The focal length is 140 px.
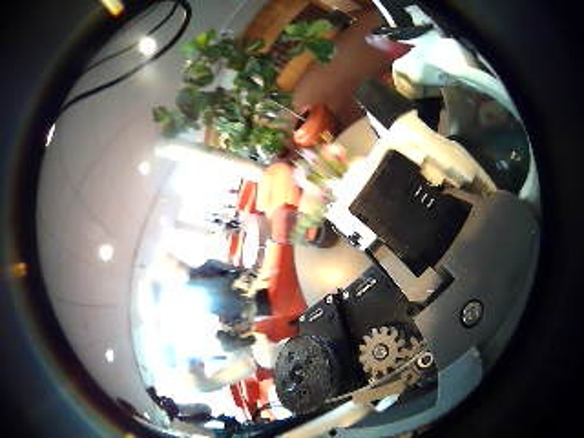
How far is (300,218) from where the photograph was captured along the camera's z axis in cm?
43.1

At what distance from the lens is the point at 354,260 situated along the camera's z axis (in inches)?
16.45

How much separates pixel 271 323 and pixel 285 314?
289 millimetres

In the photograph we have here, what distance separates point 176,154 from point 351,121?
3305 millimetres

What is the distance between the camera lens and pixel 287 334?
1383 millimetres

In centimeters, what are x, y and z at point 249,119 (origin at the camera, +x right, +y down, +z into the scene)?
(-27.8, -69.0, 84.2)

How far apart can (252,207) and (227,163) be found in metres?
1.177

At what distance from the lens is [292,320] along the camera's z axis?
1.405 m

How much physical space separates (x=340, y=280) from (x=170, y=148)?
354.2 centimetres

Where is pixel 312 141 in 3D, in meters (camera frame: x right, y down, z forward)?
(0.324, -0.957, 1.628)

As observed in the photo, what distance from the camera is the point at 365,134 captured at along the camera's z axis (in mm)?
460

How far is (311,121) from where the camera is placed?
1.472 meters

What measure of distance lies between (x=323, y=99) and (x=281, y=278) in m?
3.083

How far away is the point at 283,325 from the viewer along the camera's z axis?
1.356 m

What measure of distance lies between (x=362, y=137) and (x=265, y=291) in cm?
136.2

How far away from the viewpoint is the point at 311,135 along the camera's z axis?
5.140 feet

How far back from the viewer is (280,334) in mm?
1341

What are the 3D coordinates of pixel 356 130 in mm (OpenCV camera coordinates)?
(302, -373, 503)

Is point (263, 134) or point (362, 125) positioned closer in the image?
point (362, 125)
